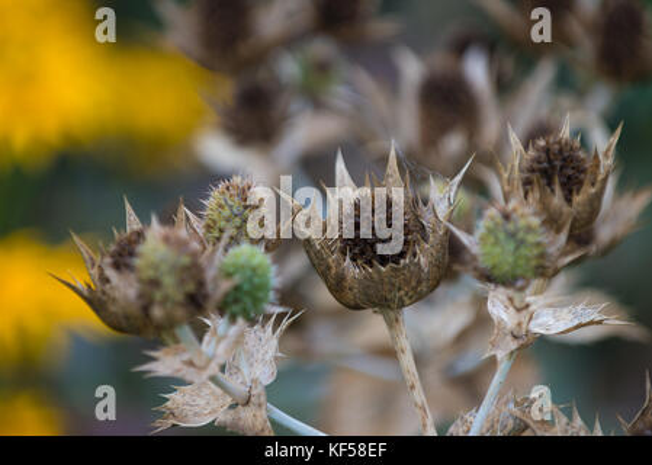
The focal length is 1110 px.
Need depth of the thorny leaf located at <535, 320> from the camera.
25.4 cm
Need depth of the spiky ball located at <169, 275> from the camera.
22.4 cm
Need depth of point <516, 284> from the camera.
24.7 cm
Need depth of the brown thistle head located at <151, 276> from the camera.
22.4 cm
Need depth of the plant stem located at <244, 393> from the camera.
24.6 cm
